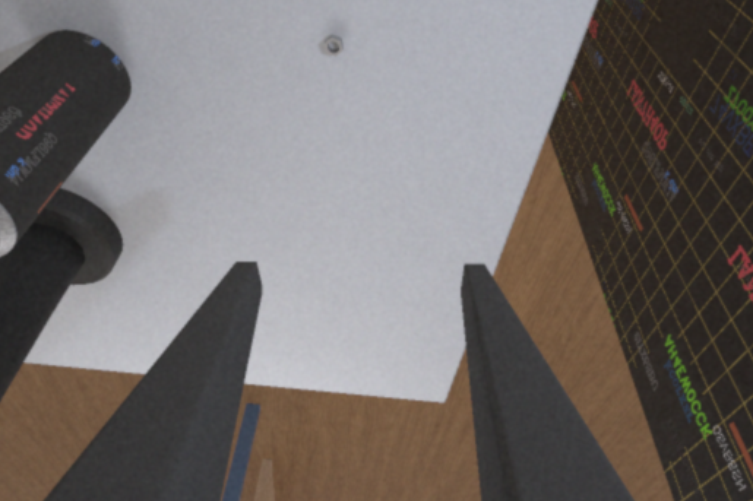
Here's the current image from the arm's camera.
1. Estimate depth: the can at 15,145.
22.8 cm.
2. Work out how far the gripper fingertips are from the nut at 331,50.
18.0 cm.
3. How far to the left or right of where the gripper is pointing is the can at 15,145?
15.4 cm to the left.
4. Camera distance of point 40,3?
28.8 cm.
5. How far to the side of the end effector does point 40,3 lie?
18.4 cm to the left.
